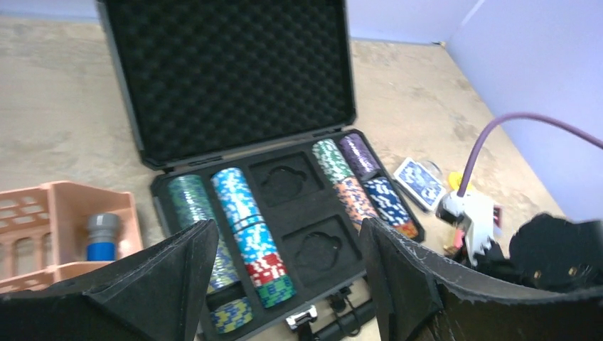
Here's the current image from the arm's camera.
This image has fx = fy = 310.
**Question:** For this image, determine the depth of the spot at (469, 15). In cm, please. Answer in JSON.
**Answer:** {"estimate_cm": 84.8}

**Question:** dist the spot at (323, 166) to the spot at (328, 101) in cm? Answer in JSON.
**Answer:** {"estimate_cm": 12.3}

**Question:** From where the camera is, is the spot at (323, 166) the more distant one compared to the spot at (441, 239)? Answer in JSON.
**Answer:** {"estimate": false}

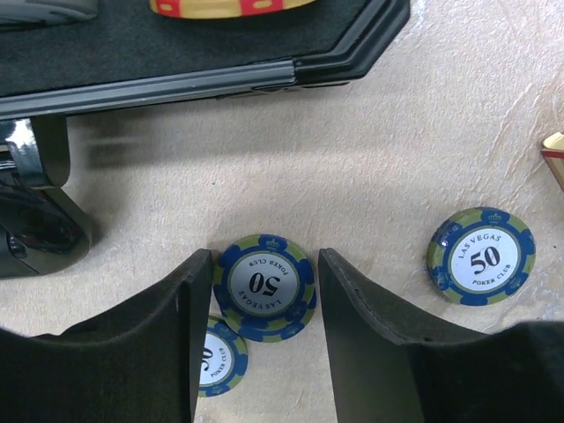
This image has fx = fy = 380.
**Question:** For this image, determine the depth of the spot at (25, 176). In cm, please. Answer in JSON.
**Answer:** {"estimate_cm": 9.5}

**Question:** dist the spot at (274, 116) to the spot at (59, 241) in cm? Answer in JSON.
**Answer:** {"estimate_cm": 8.5}

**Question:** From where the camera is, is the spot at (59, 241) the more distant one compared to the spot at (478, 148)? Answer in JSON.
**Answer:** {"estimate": false}

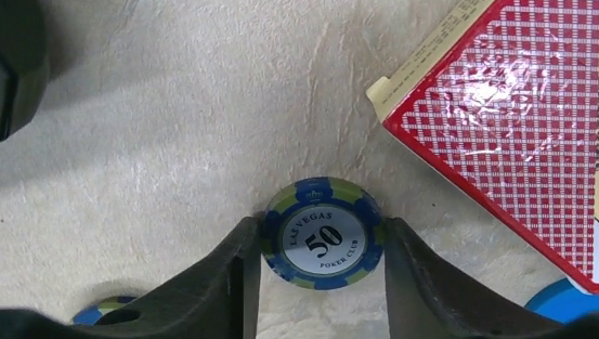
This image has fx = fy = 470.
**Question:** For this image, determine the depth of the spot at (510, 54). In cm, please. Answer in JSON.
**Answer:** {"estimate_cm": 10.5}

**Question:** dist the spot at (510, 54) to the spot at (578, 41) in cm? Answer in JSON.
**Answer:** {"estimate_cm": 1.6}

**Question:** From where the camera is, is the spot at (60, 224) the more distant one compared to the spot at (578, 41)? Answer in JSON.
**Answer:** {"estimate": true}

